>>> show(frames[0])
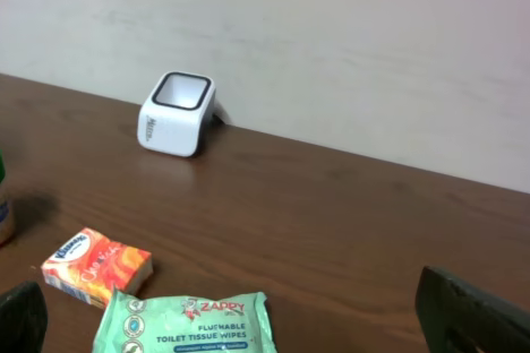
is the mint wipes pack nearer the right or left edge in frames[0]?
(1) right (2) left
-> (2)
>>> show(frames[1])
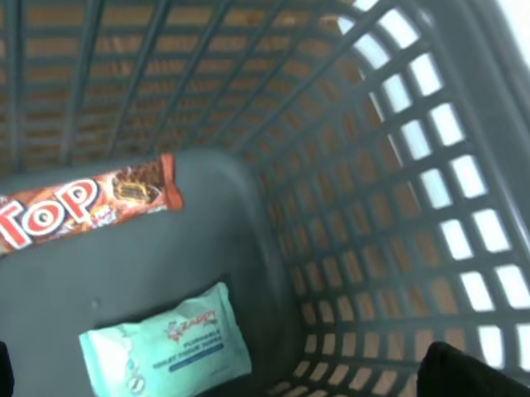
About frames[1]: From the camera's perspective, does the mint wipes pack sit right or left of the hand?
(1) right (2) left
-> (2)
